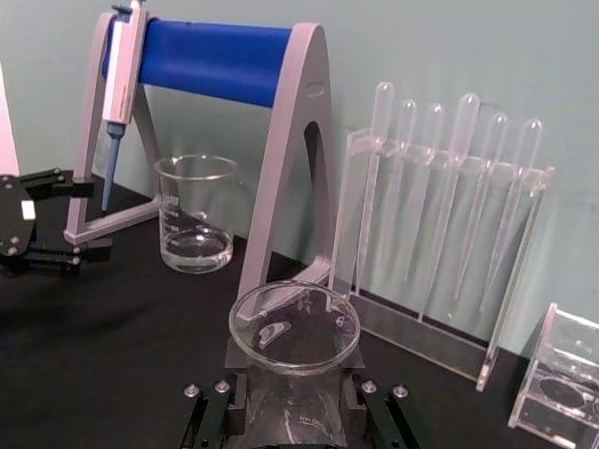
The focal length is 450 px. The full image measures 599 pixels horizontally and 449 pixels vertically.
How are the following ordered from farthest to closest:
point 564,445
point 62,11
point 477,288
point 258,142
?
point 62,11 → point 258,142 → point 477,288 → point 564,445

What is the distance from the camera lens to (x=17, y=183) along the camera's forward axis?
343 mm

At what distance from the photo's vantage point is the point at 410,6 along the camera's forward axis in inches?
15.51

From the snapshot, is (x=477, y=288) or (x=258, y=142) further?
(x=258, y=142)

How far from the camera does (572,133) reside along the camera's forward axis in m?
0.355

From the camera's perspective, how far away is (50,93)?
805 millimetres

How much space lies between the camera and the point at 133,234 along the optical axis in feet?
1.905

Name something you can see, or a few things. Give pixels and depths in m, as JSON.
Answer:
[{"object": "flask", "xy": [294, 328], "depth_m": 0.166}, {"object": "pipette", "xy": [120, 61], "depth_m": 0.450}]

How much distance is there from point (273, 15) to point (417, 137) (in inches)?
8.81

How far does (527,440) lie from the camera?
34.2 cm

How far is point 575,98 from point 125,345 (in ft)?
1.363

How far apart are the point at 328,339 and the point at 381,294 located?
35.0cm

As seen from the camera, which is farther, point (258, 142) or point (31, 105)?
point (31, 105)

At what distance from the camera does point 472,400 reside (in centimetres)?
37.3

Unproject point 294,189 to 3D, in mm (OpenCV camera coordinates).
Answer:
(-7, -42, 534)

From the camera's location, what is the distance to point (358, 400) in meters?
0.143

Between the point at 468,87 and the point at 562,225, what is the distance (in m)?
0.138

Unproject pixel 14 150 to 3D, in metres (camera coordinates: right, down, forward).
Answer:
(-0.647, -0.168, 0.971)
